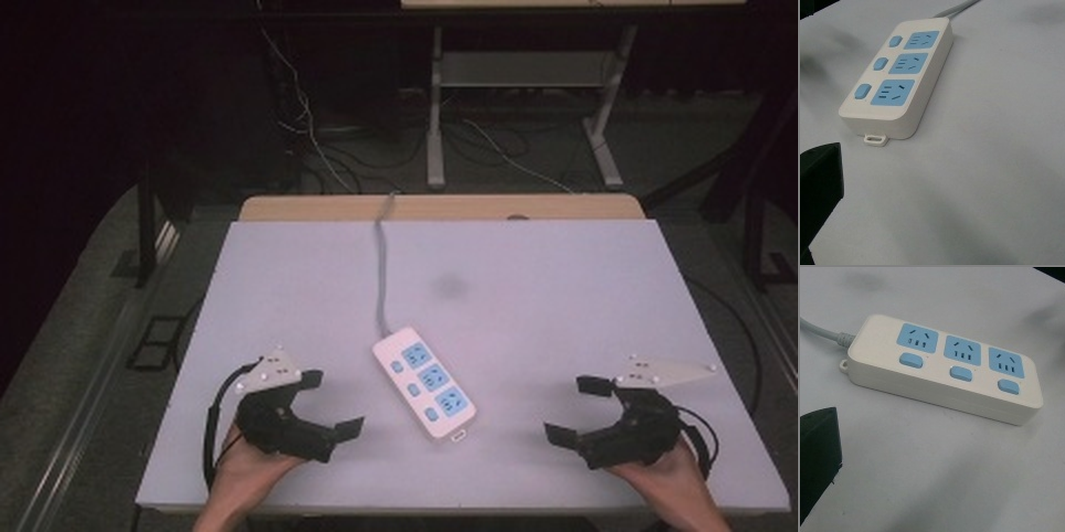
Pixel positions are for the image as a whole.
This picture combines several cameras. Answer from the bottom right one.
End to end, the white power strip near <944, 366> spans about sixteen centimetres.
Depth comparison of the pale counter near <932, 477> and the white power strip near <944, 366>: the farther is the white power strip.
